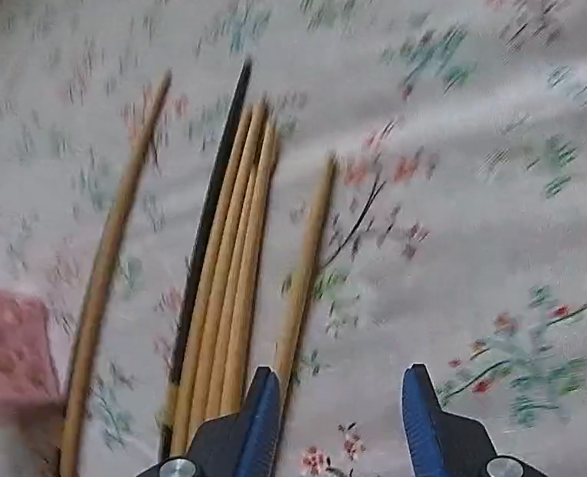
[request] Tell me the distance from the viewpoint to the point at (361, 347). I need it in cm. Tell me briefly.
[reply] The depth of the point at (361, 347) is 16.7 cm.
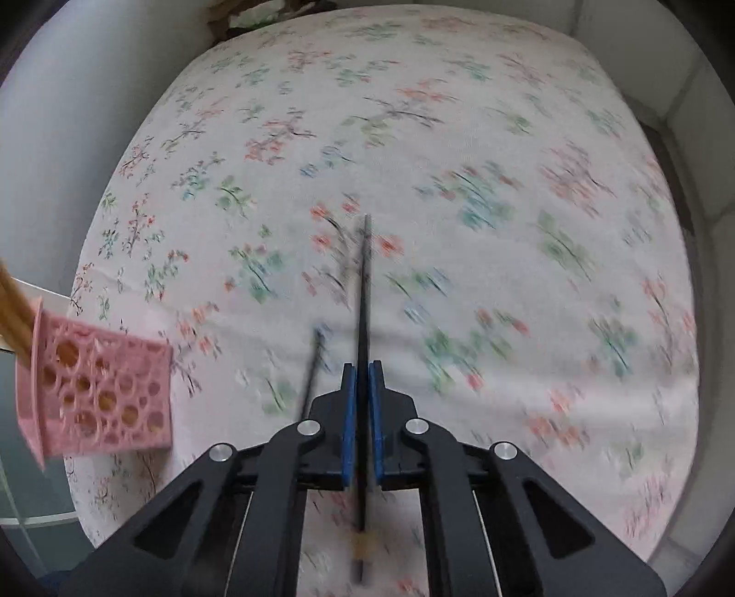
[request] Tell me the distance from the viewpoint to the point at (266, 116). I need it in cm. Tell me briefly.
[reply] The depth of the point at (266, 116) is 17.4 cm.
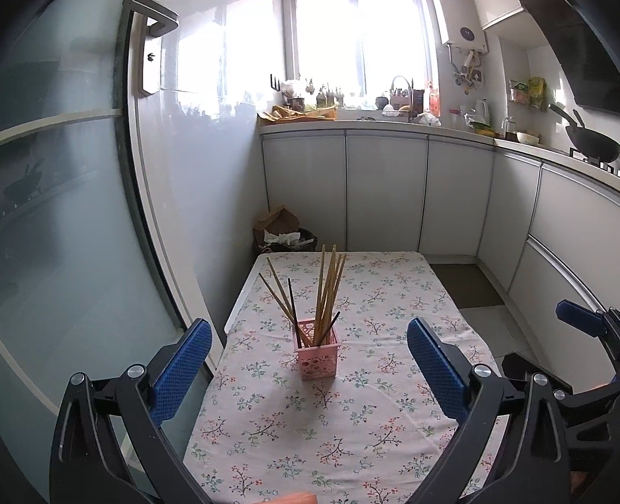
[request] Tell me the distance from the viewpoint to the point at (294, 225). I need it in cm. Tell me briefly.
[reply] The depth of the point at (294, 225) is 105.9 cm.
